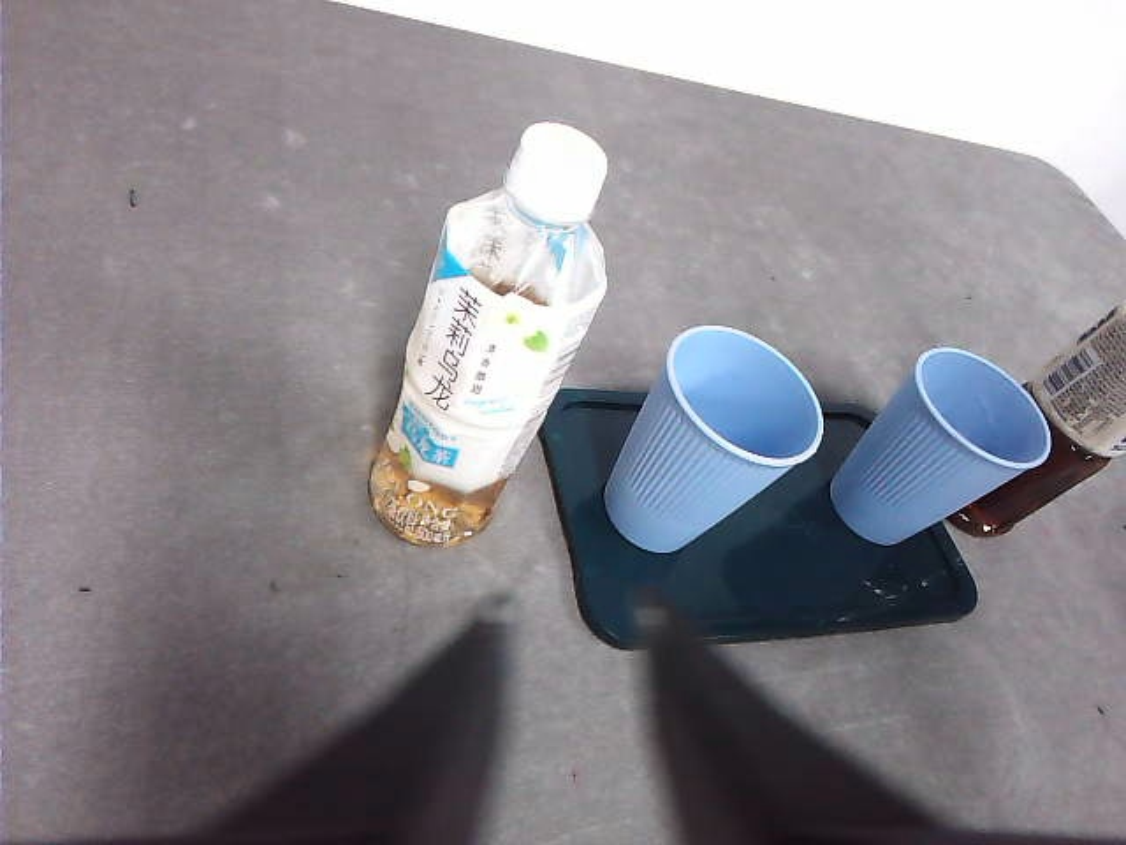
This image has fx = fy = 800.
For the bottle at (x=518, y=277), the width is 5.8 centimetres.
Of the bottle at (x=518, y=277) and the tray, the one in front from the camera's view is the bottle.
